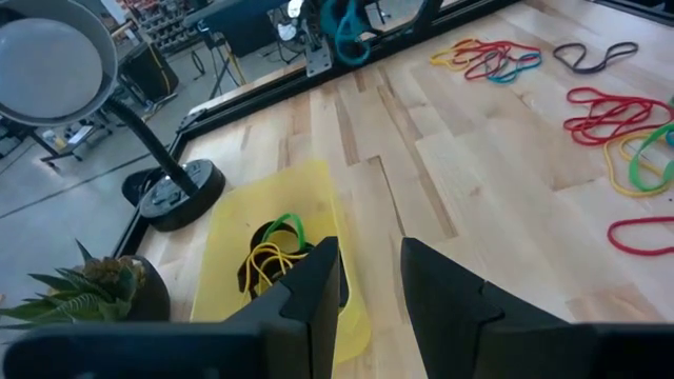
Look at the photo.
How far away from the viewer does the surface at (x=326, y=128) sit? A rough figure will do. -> 52 cm
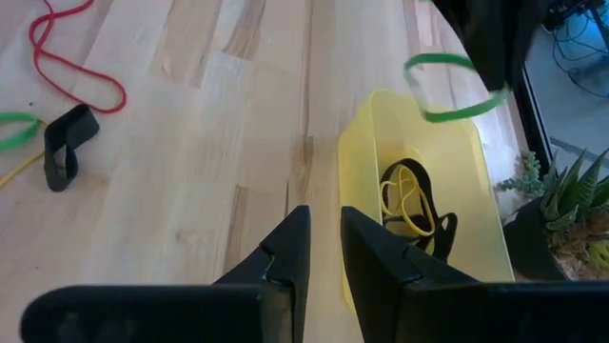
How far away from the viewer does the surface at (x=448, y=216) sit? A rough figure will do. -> 29 cm
